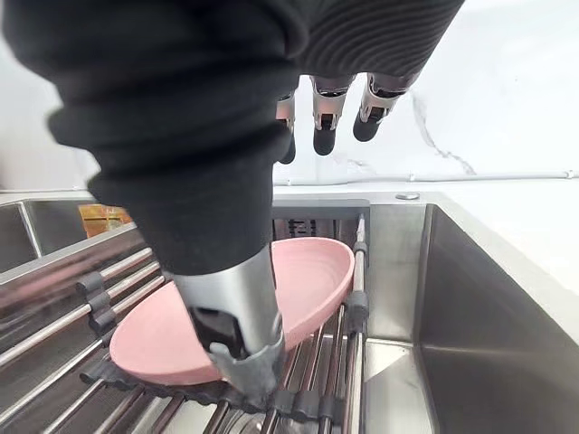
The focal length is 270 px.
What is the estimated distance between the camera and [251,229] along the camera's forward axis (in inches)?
2.35

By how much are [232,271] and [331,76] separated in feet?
0.209

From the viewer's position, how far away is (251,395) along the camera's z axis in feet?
0.263

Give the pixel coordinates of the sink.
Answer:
(479, 297)

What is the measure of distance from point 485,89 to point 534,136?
0.280 feet

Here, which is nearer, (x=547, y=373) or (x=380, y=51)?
(x=380, y=51)

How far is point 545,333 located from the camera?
11.8 cm

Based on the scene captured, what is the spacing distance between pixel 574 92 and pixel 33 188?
0.949m

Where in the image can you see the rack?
(56, 318)

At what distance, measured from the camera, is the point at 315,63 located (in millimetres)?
73

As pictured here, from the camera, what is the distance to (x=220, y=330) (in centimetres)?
6.6

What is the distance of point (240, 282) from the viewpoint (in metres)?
0.063

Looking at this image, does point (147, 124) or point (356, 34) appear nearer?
point (147, 124)

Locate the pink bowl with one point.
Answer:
[311,272]

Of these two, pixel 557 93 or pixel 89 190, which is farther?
pixel 557 93

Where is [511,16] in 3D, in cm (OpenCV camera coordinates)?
(26.3, -24.4, 30.8)

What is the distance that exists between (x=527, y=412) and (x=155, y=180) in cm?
18.5

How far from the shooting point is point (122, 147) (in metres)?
0.046

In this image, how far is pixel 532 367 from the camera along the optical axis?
0.125 meters

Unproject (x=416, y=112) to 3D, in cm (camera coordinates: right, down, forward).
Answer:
(17.6, -15.3, 36.2)
